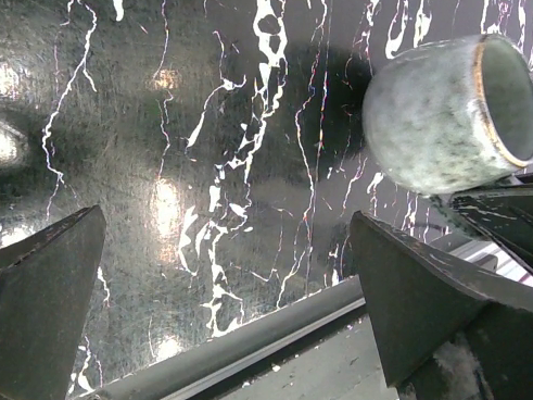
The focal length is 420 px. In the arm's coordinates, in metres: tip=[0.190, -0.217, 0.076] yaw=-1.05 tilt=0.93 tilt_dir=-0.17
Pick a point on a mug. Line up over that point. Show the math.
Mug: at (454, 114)
Where the gripper would land: (137, 186)
Offset right in the image: about 0.147 m
Offset up in the image: about 0.032 m
Image right, in the arm's axes = (cos(yaw), sin(yaw)) = (cos(-1.05), sin(-1.05)) = (0.498, -0.867)
Image up, in the arm's axes = (-sin(yaw), cos(yaw)) = (0.867, 0.498)
Move = offset right * image right + offset up * image up = 0.147 * (0.498, -0.867) + 0.032 * (0.867, 0.498) = (0.101, -0.112) m
Goal = tip + move = (0.190, -0.217) + (0.101, -0.112) = (0.291, -0.329) m
Distance to move = sqrt(0.101^2 + (-0.112)^2) = 0.151 m
Lined up to begin with (within 0.02 m)? 0.151 >= 0.02, so no
